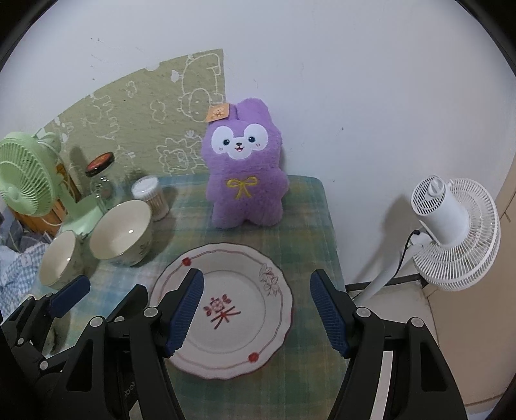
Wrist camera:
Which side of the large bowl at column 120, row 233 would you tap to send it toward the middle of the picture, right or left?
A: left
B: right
A

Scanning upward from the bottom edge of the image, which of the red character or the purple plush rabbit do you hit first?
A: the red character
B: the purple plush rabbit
A

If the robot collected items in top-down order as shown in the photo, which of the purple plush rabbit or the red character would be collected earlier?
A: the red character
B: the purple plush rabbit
B

